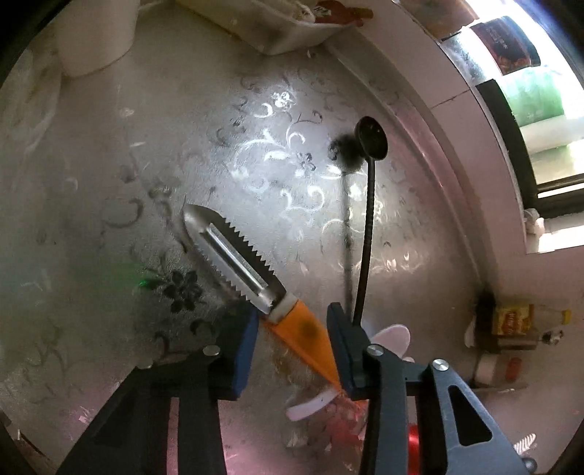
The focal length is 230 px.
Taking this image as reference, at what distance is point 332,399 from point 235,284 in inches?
4.82

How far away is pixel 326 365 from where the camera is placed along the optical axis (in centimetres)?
13.1

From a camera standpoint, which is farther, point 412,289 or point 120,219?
point 412,289

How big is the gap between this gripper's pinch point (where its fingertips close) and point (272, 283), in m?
0.02

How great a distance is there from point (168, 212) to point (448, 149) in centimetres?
33.7

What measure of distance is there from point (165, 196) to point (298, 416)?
177mm

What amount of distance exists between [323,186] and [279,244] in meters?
0.06

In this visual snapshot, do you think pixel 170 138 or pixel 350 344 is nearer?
pixel 350 344

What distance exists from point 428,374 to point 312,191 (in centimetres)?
14.0

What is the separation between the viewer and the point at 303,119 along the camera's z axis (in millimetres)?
170

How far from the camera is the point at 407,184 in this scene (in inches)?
9.13

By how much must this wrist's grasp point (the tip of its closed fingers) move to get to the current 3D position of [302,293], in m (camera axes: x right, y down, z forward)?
(0.008, -0.006, 0.020)

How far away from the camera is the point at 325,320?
156mm

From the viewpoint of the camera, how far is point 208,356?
2.84 inches

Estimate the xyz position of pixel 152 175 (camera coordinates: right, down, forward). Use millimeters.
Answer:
(-83, -45, 111)

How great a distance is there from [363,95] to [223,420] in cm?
35.1

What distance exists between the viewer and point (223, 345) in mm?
80

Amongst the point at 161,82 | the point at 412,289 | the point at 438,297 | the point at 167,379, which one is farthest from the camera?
the point at 438,297

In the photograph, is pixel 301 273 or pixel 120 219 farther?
pixel 301 273

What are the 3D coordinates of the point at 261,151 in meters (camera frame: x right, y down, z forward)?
(-0.021, -0.070, 0.148)

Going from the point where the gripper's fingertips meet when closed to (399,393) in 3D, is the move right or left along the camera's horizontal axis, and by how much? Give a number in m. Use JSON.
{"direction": "right", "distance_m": 0.034}

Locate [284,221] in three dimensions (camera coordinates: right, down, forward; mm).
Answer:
(-5, -19, 150)

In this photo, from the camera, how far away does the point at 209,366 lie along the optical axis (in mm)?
68

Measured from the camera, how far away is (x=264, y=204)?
144 mm

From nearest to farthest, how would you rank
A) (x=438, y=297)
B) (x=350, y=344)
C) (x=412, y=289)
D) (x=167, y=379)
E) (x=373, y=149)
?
(x=167, y=379), (x=350, y=344), (x=373, y=149), (x=412, y=289), (x=438, y=297)

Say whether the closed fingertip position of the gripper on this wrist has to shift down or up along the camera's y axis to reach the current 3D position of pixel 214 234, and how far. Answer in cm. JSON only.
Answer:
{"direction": "up", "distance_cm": 4.4}

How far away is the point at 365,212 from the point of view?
18.9cm
